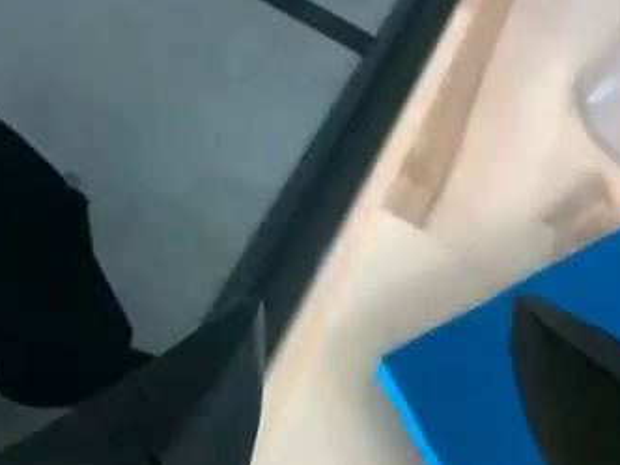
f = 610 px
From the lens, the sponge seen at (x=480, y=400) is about 0.155 metres away.
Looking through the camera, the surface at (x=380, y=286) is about 0.173 metres away.
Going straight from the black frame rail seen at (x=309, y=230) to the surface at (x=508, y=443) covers 0.078 metres.
